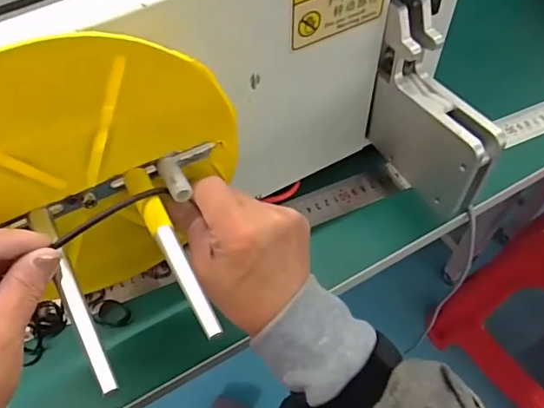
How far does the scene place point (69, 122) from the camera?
251 mm

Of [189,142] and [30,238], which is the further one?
[189,142]

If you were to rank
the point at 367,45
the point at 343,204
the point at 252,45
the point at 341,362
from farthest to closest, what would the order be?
the point at 343,204 > the point at 367,45 > the point at 252,45 > the point at 341,362

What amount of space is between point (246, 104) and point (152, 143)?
11.0cm

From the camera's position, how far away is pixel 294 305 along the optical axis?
0.286 metres

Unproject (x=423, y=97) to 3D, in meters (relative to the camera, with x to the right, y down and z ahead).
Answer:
(0.123, -0.084, 0.409)

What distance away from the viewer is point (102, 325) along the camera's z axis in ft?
1.352

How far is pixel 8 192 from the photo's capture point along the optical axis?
261 mm

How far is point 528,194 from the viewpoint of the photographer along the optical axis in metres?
1.197

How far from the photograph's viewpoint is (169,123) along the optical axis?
0.936 ft

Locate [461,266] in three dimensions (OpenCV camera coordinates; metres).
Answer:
(0.463, 0.158, 1.192)

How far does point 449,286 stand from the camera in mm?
1238

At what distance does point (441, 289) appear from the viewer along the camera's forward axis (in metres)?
1.252

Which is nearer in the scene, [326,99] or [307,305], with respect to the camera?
[307,305]

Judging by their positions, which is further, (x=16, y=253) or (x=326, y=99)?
(x=326, y=99)

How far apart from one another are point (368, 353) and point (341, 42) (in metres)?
0.236

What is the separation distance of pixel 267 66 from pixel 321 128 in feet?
0.378

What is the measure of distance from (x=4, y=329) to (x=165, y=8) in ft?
0.626

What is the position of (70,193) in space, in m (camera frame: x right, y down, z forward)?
(-0.116, -0.005, 0.281)

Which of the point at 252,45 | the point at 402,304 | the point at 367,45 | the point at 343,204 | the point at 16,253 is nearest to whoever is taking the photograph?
the point at 16,253

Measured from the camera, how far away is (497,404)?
1.039 metres

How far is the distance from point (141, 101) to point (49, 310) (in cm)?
24.6

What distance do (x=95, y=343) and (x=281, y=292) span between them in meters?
0.106
